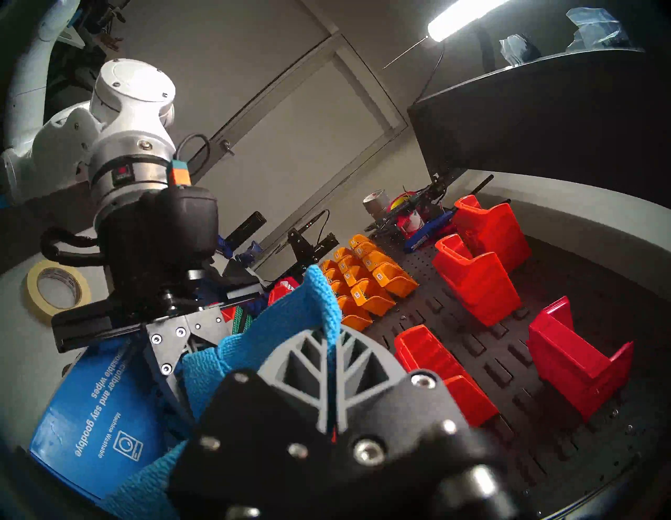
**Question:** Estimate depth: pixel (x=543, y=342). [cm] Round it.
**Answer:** Estimated at 24 cm.

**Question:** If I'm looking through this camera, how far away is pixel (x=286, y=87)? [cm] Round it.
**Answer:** Pixel (x=286, y=87) sits about 214 cm away.

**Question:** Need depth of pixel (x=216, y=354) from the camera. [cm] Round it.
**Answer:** It's roughly 15 cm from the lens.

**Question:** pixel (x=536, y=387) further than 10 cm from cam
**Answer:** Yes

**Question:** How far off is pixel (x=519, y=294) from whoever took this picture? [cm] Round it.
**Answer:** That's 44 cm.

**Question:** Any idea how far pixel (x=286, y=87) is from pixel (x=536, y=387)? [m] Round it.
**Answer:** Approximately 2.59 m.

